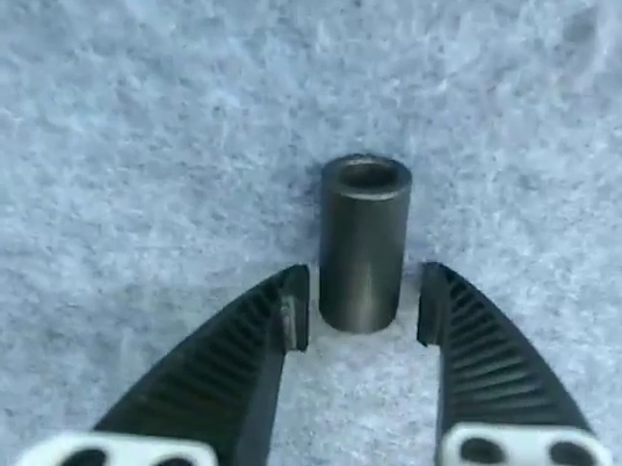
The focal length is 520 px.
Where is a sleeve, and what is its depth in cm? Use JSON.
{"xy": [364, 240], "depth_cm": 10.4}
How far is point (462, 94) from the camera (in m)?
0.102
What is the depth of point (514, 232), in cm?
11.7
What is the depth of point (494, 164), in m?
0.109
